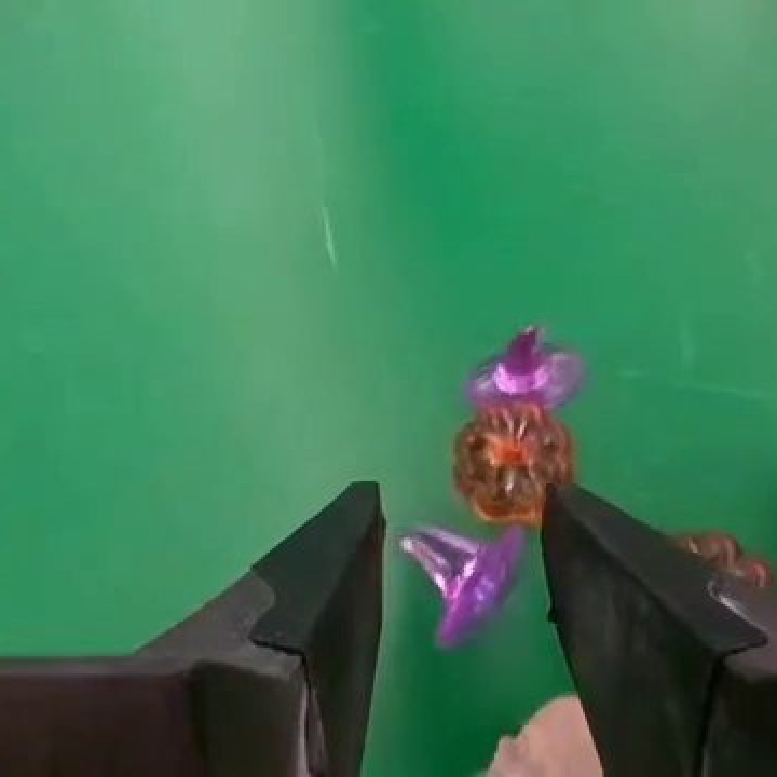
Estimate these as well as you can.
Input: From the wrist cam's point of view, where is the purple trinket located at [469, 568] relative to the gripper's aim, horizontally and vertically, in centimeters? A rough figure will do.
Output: You'd go 0 cm to the right and 2 cm down.
